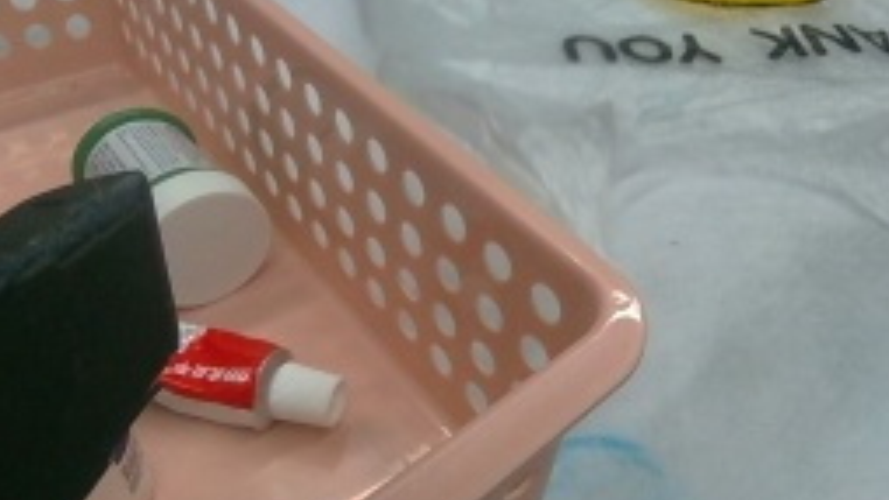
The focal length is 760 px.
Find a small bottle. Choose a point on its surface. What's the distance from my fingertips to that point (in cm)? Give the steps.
Where the fingertips would meet: at (545, 212), depth ≈ 10.8 cm
Small bottle: at (138, 141), depth ≈ 22.7 cm
Ahead = object depth - fingertip depth = 22.7 - 10.8 = 11.9 cm
Right of the fingertips ≈ -11.7 cm
Down from the fingertips ≈ -2.7 cm
Total distance = √(ahead² + right² + down²) = √(11.9² + (-11.7)² + (-2.7)²) = 16.9 cm
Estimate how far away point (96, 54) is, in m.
0.311
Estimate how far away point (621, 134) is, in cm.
31.8
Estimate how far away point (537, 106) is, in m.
0.328
